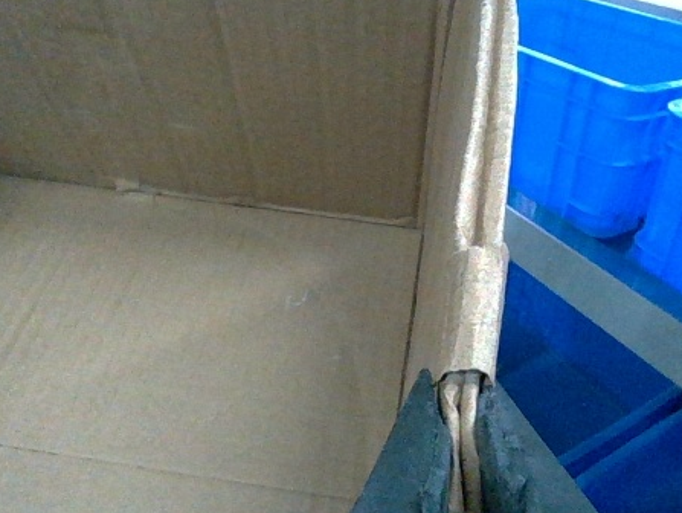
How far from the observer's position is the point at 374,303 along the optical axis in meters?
0.305

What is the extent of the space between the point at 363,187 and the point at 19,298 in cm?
18.0

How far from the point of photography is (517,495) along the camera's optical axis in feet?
0.227

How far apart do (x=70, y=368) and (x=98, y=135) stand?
117 millimetres

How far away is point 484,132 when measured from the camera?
0.136 m

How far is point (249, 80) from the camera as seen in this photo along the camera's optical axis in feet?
0.879

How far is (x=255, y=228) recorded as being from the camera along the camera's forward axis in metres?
0.337

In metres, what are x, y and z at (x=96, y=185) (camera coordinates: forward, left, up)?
(0.361, 0.138, 0.041)

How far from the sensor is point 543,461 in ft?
0.243

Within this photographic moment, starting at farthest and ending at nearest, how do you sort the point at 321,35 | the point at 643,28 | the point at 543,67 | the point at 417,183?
the point at 643,28 > the point at 543,67 > the point at 417,183 > the point at 321,35

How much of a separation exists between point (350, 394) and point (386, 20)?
0.159 meters

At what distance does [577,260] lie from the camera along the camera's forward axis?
0.586 m

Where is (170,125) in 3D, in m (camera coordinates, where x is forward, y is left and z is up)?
(0.305, 0.082, 0.064)

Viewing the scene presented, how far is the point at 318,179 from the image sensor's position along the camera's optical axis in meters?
0.316

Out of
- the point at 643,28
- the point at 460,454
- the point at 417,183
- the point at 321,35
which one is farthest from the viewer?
the point at 643,28

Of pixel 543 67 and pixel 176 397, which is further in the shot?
pixel 543 67

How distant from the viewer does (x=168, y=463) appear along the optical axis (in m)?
0.263

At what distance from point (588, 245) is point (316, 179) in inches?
14.86

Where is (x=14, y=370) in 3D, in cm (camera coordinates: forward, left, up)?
(29.5, 14.9, -5.2)

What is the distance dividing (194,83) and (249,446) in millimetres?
160

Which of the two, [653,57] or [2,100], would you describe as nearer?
[2,100]

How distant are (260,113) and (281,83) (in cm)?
2.4
